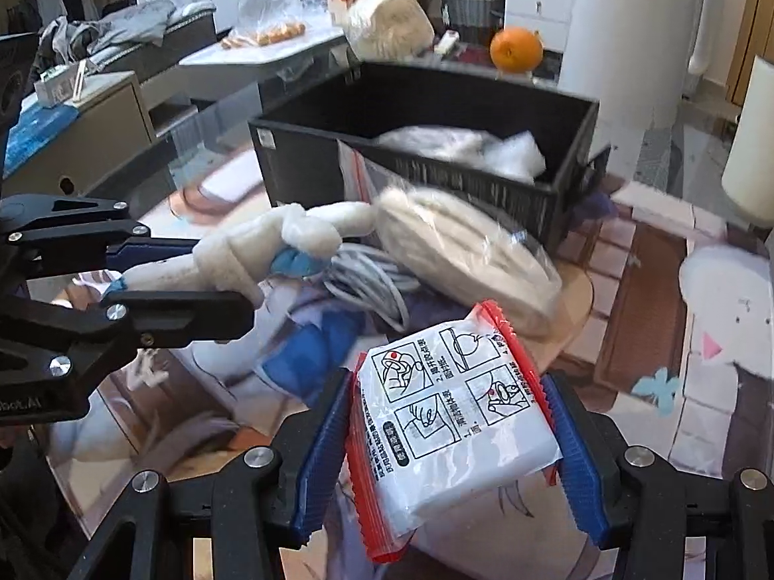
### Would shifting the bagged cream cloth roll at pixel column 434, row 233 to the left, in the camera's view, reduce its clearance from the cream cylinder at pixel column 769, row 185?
no

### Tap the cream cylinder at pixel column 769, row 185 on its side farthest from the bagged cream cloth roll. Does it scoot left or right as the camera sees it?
left

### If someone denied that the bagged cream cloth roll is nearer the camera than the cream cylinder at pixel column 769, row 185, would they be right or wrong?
wrong

